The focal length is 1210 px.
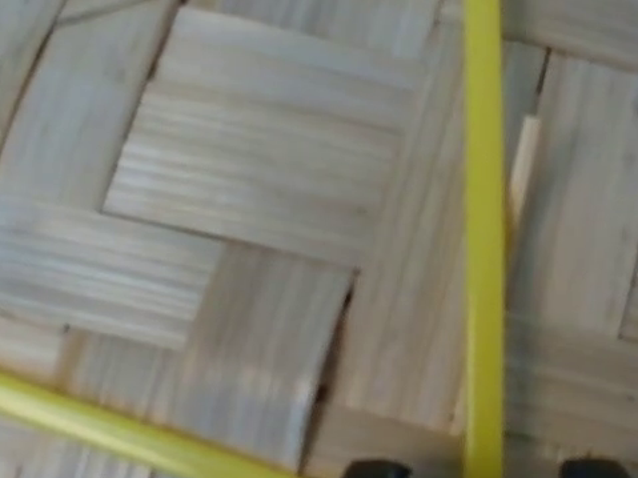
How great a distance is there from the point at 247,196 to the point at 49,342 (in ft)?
0.084

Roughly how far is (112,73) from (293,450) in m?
0.043

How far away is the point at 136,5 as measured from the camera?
12.8 cm

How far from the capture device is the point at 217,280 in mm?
120

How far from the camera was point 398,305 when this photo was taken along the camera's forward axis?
117 millimetres

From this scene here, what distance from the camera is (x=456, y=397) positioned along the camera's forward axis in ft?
0.373

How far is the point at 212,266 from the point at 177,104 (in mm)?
17

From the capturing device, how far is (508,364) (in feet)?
0.378

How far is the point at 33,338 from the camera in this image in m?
0.127

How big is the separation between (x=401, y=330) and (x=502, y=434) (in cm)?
1.4

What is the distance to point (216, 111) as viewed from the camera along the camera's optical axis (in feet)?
0.404

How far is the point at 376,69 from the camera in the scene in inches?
4.82

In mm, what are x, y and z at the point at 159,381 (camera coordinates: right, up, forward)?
(-16, -14, 122)

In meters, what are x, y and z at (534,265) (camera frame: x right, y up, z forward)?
(0.021, -0.003, 0.118)

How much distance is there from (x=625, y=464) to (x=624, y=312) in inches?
0.58

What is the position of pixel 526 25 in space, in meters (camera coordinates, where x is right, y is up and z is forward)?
(0.021, 0.022, 0.123)

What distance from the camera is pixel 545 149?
0.120 m
